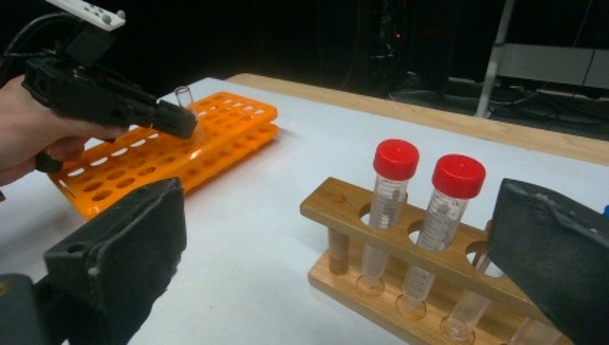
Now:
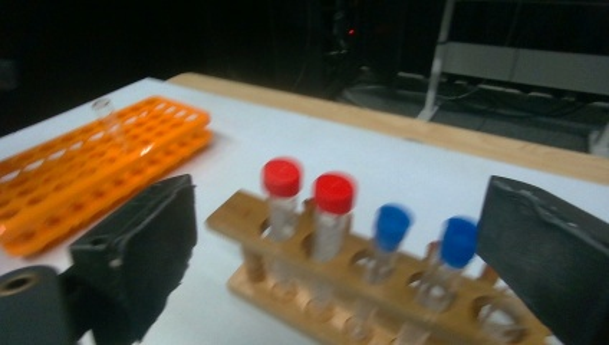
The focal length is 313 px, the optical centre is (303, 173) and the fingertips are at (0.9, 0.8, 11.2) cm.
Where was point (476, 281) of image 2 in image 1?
out of view
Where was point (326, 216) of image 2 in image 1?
[446, 201]
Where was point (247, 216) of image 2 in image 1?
[343, 202]
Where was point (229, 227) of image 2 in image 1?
[324, 212]
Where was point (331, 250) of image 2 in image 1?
[444, 239]
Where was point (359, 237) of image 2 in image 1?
[474, 227]
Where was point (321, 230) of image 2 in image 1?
[433, 217]
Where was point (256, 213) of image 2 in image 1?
[353, 199]
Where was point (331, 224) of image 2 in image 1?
[449, 210]
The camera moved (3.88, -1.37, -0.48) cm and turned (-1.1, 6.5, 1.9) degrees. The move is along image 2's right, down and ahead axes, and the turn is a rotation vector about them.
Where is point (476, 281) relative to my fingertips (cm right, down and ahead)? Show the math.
Match in image 1: out of view, so can't triangulate
Estimated depth ≈ 15.3 cm
Right of the camera = (x - centre x) * depth / focal length = (476 - 303) * 15.3 / 313 = 8.5 cm
Down from the camera = (y - centre y) * depth / focal length = (281 - 173) * 15.3 / 313 = 5.3 cm
Offset = (right, down, depth) - fingertips = (8.5, 5.3, 15.3) - (0.9, 0.8, 11.2) = (7.6, 4.5, 4.1) cm
Would closing now pinch that exact spot? no
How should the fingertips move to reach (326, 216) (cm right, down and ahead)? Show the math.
Match in image 1: (446, 201)
Lens distortion: small
Without the rotation = (446, 201) rotated by (1.1, -6.5, -1.9) degrees = (406, 190)
Disparity in x = 406 - 326 = 80 px
Pixels from centre = 406 - 303 = 103 px
Depth = (focal length * move right - pixels from centre * move ahead) / disparity = (313 * 3.88 - 103 * (-0.48)) / 80 = (1214.44 - (-49.44)) / 80 = 1263.88 / 80 = 15.8 cm
Right of the camera = (x - centre x) * depth / focal length = (326 - 303) * 15.8 / 313 = 1.2 cm
Down from the camera = (y - centre y) * depth / focal length = (216 - 173) * 15.8 / 313 = 2.2 cm
Offset = (right, down, depth) - fingertips = (1.2, 2.2, 15.8) - (0.9, 0.8, 11.2) = (0.3, 1.4, 4.6) cm
Would closing now pinch that exact spot? no
